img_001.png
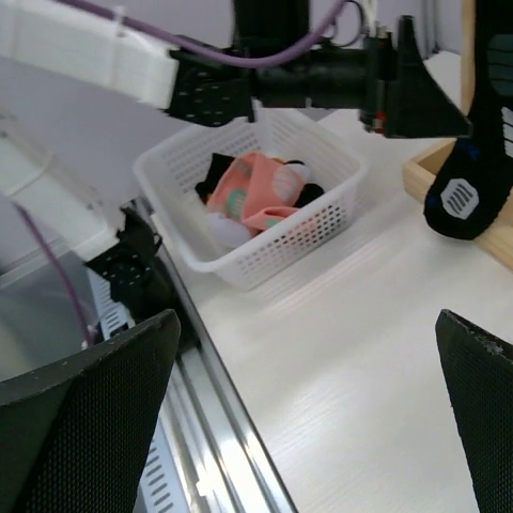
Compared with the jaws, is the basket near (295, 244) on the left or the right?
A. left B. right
A. left
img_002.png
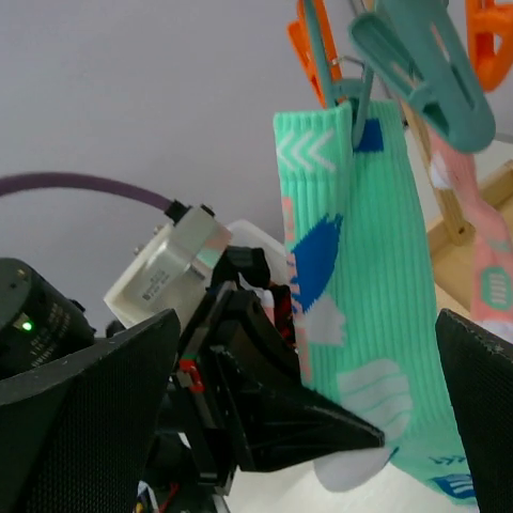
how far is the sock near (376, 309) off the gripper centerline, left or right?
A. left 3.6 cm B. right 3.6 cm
B. right 3.6 cm
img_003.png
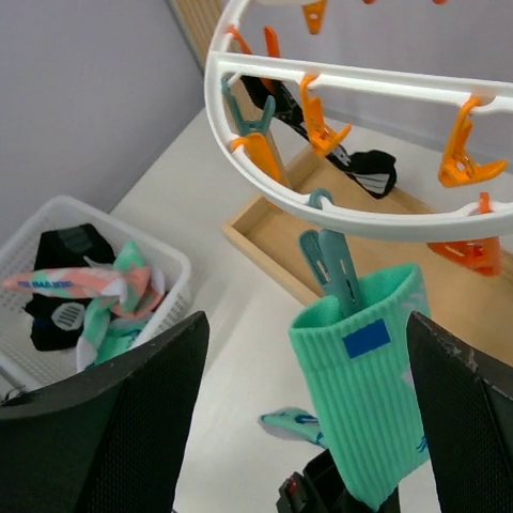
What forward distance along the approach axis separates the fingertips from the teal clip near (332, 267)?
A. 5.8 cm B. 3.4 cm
A. 5.8 cm
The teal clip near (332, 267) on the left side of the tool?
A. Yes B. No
B. No
